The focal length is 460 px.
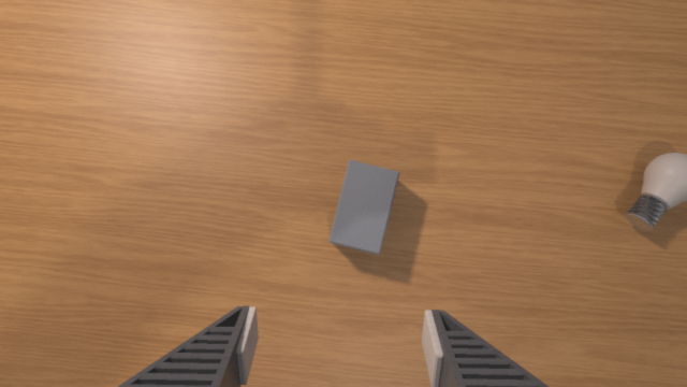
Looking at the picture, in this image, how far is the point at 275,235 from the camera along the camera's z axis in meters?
0.296

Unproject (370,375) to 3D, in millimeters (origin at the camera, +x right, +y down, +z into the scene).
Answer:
(17, 115, 288)

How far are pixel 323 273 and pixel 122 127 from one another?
6.45 inches

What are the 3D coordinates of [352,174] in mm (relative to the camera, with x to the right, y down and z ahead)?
(5, -11, 269)

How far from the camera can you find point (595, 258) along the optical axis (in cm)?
29.4

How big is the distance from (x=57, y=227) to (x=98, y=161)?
0.050 metres

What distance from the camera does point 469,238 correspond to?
0.969ft

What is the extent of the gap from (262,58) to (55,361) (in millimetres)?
236

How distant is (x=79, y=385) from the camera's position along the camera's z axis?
0.946 feet

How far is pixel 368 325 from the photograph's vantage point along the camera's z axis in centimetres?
29.1

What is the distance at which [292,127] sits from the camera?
30.2 cm

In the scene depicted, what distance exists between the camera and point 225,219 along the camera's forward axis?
29.7cm

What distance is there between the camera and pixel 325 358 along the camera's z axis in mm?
289

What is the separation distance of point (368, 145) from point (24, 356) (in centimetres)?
25.8
